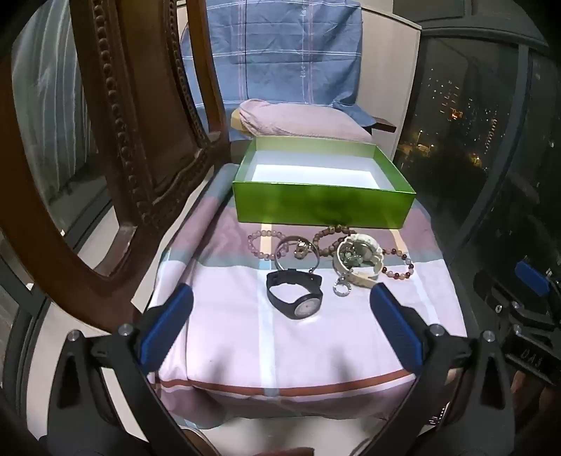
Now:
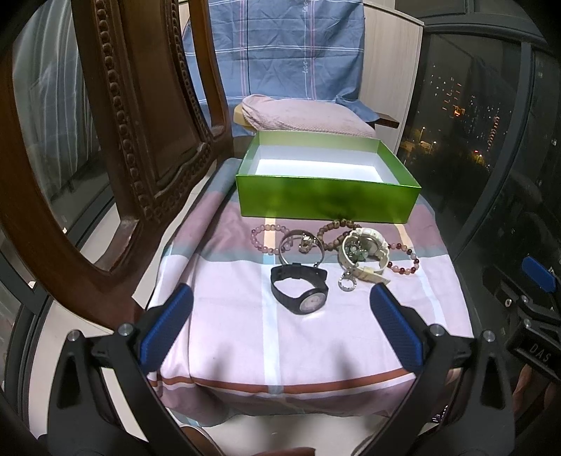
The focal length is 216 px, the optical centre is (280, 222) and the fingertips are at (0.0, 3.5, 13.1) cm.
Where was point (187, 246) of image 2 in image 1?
[184, 251]
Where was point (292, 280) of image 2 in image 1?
[288, 285]
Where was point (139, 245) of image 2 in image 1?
[137, 250]
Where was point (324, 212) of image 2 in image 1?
[319, 217]
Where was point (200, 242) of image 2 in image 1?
[197, 248]
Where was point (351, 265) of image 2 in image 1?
[345, 271]
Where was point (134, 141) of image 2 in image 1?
[132, 148]
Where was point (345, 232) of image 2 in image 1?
[340, 238]
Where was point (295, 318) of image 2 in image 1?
[291, 323]
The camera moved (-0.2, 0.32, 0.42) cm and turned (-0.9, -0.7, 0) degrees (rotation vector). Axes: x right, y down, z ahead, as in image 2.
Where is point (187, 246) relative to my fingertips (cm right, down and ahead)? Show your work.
Match in image 1: (184, 251)
Lens distortion: small
With the camera's turn undone = (184, 251) rotated by (0.9, 0.7, 0) degrees = (187, 247)
Shift in y = 247 - 246 = 1 px, too small to triangulate
Depth by eye ≈ 22.8 cm
Right of the camera ≈ -10.6 cm
Down from the camera ≈ 2.7 cm
Offset = (right, down, depth) - fingertips = (-10.6, 2.7, 22.8) - (0.0, 3.5, 13.1) = (-10.6, -0.8, 9.7) cm
Between the fingers? no
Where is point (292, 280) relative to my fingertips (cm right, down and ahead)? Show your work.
Match in image 1: (288, 285)
Lens distortion: small
With the camera's turn undone = (288, 285) rotated by (0.9, 0.7, 0) degrees = (291, 281)
Shift in x = 291 - 292 = -1 px, too small to triangulate
Depth by eye ≈ 24.7 cm
Right of the camera ≈ 1.4 cm
Down from the camera ≈ 6.8 cm
Offset = (right, down, depth) - fingertips = (1.4, 6.8, 24.7) - (0.0, 3.5, 13.1) = (1.4, 3.3, 11.6) cm
Between the fingers? no
